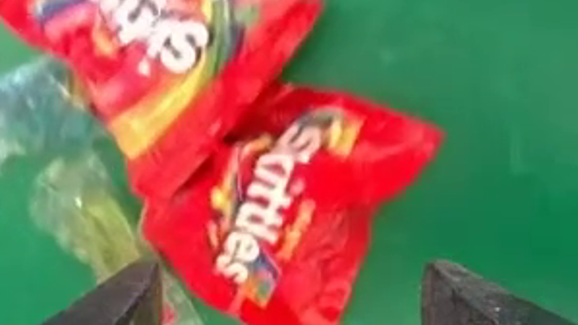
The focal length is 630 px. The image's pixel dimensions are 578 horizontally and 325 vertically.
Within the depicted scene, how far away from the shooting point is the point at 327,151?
180 millimetres

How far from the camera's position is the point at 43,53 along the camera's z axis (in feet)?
0.743

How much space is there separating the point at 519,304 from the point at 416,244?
0.319 feet

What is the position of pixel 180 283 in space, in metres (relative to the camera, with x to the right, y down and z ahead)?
(-0.037, 0.041, 0.209)

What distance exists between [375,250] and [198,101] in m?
0.069

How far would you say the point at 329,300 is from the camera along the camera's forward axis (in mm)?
187

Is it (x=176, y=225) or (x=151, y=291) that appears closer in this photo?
(x=151, y=291)

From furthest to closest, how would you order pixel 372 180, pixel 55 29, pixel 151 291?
pixel 55 29 → pixel 372 180 → pixel 151 291

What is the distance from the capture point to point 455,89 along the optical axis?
18.3 centimetres

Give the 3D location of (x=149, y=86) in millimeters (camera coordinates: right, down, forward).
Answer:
(-43, -23, 191)

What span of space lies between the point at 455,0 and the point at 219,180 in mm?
85

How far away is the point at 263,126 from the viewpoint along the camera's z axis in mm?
190

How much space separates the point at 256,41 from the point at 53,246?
0.356ft

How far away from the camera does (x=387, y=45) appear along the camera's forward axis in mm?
189

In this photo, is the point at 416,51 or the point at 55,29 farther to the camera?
the point at 55,29

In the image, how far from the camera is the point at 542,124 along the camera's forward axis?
17.6 cm

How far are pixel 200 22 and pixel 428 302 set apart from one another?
118 millimetres

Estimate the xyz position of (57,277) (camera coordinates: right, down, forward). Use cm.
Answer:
(-8.5, 4.2, 22.5)

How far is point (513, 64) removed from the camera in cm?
17.8

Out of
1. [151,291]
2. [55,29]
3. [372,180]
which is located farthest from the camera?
[55,29]

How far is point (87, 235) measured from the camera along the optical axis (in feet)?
0.716

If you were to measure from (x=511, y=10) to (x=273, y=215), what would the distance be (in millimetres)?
87

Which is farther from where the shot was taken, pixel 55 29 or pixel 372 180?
pixel 55 29
